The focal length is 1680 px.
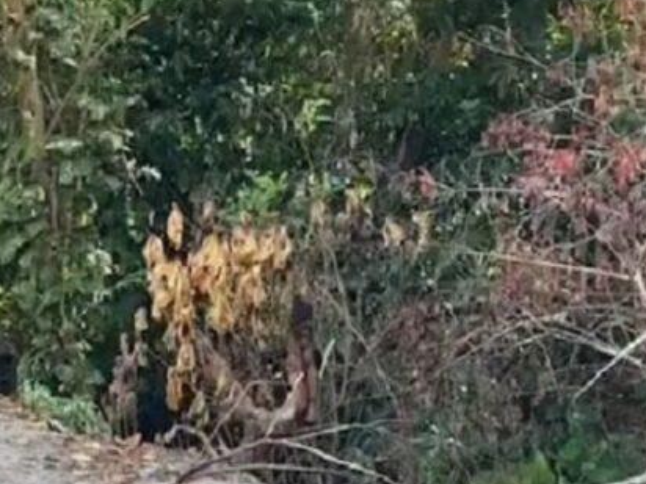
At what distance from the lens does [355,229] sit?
11.0m

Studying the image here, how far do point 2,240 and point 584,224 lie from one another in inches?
172

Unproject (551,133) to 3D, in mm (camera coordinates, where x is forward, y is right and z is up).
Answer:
(10736, 1435, 683)

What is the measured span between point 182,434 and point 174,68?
2992 mm

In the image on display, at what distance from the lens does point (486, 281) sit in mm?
10216

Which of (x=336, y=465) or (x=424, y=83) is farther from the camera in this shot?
(x=424, y=83)

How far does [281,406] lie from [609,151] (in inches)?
103

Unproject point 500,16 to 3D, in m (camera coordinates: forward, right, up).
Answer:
(12.84, 1.34, 1.71)

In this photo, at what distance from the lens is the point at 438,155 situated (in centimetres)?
1265

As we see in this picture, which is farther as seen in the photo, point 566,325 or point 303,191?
point 303,191

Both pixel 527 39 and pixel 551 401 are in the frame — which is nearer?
pixel 551 401

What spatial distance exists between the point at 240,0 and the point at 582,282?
4234 mm

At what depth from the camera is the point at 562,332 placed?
981 centimetres

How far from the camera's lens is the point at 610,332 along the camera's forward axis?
9772 millimetres

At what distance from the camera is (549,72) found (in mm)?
10994

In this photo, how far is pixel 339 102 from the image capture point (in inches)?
505

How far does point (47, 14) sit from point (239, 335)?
2.59 metres

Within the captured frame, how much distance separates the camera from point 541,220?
991 centimetres

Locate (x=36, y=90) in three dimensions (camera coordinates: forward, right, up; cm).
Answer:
(1134, -195, 104)

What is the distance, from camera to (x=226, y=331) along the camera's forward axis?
1038 centimetres

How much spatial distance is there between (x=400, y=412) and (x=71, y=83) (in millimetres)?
3250
